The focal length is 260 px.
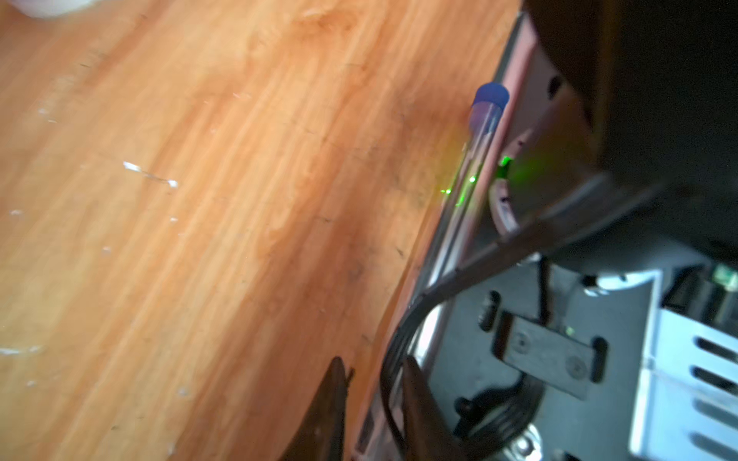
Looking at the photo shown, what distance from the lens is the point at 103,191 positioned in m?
0.153

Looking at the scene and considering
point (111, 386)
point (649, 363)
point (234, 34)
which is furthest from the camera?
point (234, 34)

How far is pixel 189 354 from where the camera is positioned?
0.120 meters

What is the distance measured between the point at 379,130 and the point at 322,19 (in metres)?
0.094

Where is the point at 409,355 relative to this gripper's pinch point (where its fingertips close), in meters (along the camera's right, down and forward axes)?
(0.014, -0.003, 0.003)

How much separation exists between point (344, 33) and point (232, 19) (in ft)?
0.282

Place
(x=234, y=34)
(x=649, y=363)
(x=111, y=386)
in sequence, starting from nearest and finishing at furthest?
(x=649, y=363) < (x=111, y=386) < (x=234, y=34)

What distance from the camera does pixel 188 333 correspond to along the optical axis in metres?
0.123

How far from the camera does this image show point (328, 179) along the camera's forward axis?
0.453ft

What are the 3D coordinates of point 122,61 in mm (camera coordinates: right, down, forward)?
(-180, -108, 185)

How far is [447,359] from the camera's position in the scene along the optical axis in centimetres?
10.1

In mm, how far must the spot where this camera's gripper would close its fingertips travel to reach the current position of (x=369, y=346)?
17

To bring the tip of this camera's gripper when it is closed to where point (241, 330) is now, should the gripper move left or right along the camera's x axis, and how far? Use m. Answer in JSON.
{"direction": "left", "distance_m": 0.061}

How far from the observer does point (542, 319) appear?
0.100 meters

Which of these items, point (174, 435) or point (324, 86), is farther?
point (324, 86)

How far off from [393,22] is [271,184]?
0.407ft

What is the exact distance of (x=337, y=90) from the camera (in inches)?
6.09

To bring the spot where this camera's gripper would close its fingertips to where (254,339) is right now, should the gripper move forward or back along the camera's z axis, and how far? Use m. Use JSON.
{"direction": "forward", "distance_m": 0.023}

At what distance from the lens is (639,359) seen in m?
0.095

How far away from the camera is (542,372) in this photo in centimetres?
9.0

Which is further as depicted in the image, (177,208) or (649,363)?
(177,208)

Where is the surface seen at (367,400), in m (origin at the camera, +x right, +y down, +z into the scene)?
(-0.002, 0.068, 0.106)

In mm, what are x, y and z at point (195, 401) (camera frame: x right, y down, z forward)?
(-78, 74, 114)

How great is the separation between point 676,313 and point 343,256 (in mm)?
137

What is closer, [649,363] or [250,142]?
[649,363]

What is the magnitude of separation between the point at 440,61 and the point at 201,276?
172 millimetres

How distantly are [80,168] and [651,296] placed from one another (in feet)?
0.990
